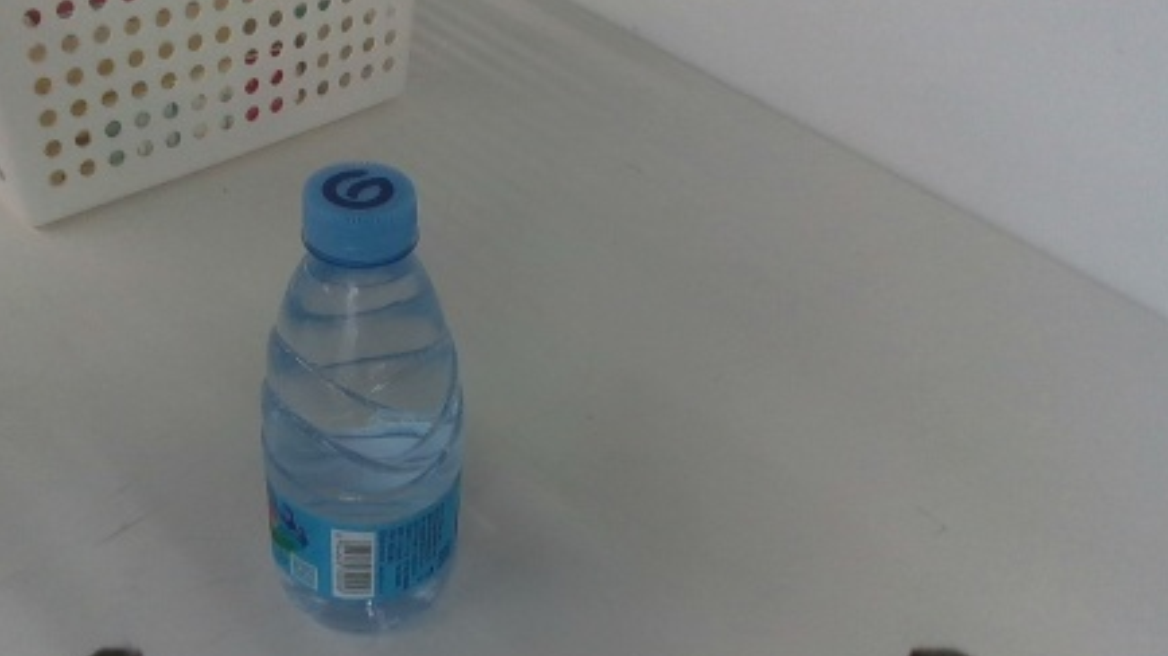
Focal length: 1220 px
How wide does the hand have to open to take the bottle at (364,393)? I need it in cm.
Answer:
approximately 5.9 centimetres
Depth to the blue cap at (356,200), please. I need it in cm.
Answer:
approximately 32.6 centimetres
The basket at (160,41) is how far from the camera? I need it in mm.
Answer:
approximately 559 millimetres
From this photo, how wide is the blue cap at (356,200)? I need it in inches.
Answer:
approximately 1.2 inches
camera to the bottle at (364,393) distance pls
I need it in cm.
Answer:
approximately 34.7 centimetres
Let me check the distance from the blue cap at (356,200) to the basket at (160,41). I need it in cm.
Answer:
approximately 28.1 centimetres
